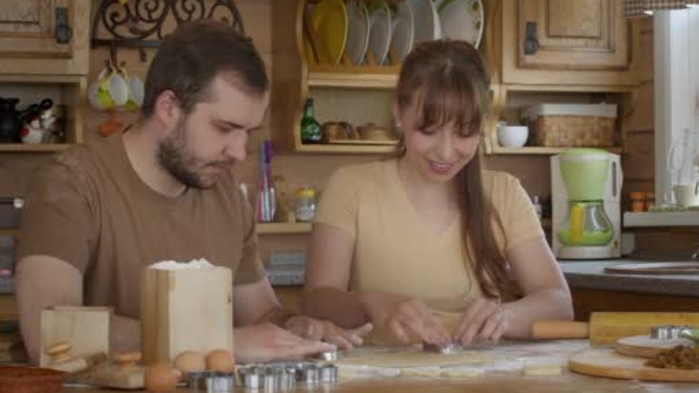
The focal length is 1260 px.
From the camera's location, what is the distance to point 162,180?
87.4 inches

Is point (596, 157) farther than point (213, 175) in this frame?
Yes

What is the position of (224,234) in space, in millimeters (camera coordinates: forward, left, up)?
(2329, 232, -70)

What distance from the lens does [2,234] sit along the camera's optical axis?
4.22 meters

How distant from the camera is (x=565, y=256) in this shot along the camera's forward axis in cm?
449

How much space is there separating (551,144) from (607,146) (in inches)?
9.7

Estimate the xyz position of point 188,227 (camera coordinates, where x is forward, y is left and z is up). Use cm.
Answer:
(225, 29, -6)

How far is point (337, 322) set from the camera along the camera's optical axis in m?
2.42

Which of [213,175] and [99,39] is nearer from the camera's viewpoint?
[213,175]

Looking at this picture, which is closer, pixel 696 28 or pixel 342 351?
pixel 342 351

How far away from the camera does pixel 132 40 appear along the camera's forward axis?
440 cm

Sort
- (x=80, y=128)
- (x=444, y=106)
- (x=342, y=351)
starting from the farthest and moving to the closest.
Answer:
(x=80, y=128)
(x=444, y=106)
(x=342, y=351)

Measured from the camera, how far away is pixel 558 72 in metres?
4.67

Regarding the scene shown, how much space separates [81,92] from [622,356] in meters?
2.70

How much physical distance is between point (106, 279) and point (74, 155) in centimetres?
22

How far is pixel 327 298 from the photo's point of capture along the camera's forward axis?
2.46 metres

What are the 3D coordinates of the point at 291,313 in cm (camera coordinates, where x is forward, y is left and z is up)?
(232, 11, -22)

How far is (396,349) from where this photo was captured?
2052 mm

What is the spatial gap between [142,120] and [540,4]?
2685 millimetres

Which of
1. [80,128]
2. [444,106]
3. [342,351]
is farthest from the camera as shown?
[80,128]

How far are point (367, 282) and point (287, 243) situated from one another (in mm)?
2020

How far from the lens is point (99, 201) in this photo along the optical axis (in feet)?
7.05

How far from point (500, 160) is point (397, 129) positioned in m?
2.32
